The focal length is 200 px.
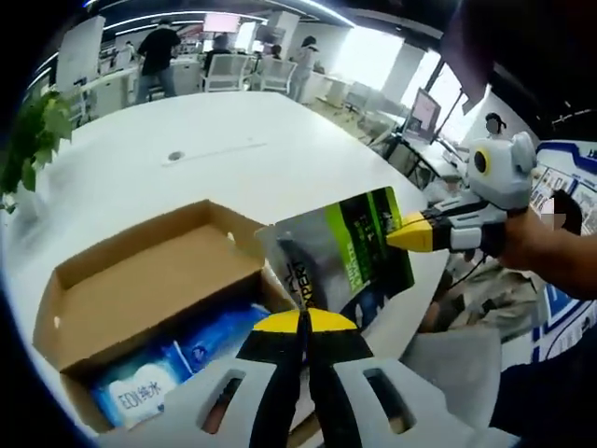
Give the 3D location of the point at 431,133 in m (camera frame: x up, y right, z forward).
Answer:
(0.482, 0.678, 0.827)

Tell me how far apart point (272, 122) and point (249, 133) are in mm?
148

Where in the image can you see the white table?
(242,148)

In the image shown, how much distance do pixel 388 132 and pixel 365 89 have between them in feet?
8.260

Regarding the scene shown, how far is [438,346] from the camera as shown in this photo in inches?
8.34

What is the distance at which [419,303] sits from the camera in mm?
316

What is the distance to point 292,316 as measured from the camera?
9.6cm

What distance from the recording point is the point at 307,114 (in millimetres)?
821

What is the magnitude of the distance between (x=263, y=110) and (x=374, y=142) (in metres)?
1.883

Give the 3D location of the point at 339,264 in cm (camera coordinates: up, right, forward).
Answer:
(-3.2, 2.5, 14.3)

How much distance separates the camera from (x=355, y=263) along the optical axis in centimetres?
15.5

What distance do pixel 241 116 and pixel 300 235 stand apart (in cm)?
66.9

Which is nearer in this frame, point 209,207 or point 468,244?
point 468,244

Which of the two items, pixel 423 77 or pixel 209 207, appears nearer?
pixel 209 207

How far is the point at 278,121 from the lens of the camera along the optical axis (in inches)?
25.93

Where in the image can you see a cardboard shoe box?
(140, 289)

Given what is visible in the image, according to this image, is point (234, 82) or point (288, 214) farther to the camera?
point (234, 82)

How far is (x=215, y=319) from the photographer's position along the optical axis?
0.162 m

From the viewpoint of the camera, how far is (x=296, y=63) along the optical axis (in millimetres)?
2254
